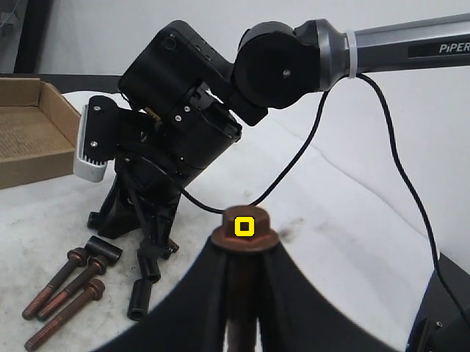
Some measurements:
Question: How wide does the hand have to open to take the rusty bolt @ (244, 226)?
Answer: 17 mm

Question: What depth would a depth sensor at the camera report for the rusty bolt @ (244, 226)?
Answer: 103 mm

